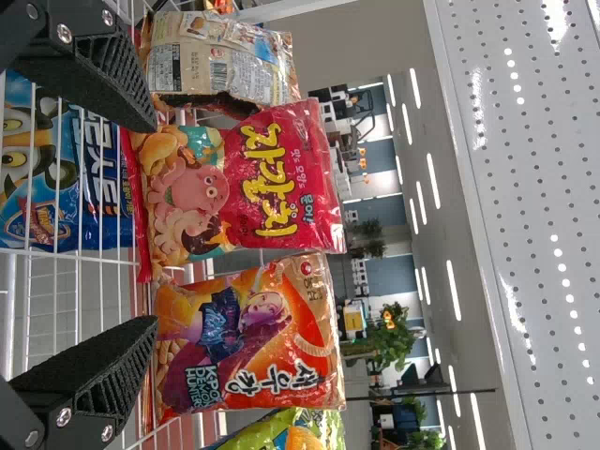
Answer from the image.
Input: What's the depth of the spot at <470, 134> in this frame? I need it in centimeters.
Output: 42 cm.
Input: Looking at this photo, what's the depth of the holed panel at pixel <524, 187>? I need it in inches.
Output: 15 in.
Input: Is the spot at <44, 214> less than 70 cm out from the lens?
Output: Yes.
